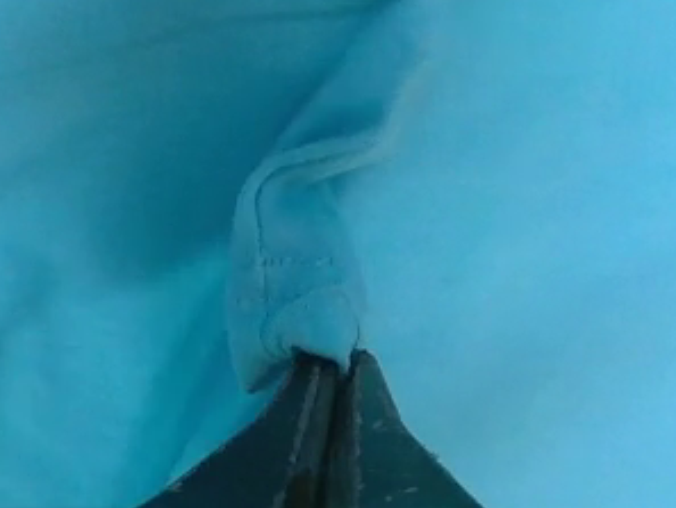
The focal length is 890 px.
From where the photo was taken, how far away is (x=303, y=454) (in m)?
0.098

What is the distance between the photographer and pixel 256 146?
0.163 m

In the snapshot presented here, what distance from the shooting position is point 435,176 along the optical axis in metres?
0.183

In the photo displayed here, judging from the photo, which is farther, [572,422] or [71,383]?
[572,422]

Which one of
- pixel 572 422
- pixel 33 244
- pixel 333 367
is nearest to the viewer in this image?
pixel 333 367

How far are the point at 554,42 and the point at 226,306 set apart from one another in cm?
8.3

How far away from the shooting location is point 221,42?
0.150 m

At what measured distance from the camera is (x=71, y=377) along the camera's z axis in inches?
6.82

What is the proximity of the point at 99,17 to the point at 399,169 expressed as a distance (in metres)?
0.066

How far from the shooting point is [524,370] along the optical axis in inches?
8.85

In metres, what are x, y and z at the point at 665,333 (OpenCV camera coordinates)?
(0.090, 0.022, 0.240)

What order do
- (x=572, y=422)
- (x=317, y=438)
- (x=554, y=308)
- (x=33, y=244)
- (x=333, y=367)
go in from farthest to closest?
(x=572, y=422) → (x=554, y=308) → (x=33, y=244) → (x=333, y=367) → (x=317, y=438)

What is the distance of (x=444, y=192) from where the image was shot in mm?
186

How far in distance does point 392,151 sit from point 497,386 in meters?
0.079

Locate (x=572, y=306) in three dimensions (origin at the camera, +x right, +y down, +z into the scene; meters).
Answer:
(0.059, 0.013, 0.220)

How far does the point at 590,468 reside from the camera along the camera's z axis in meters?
0.259

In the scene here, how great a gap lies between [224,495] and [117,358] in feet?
0.310

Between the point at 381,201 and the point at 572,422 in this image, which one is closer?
the point at 381,201

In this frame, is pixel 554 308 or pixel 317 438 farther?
pixel 554 308

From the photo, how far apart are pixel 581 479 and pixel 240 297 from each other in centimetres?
14.4

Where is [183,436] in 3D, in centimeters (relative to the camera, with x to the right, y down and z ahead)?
(-3.2, 3.8, 18.9)

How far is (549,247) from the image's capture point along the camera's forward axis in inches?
8.10

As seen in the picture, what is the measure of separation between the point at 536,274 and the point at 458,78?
0.191 feet
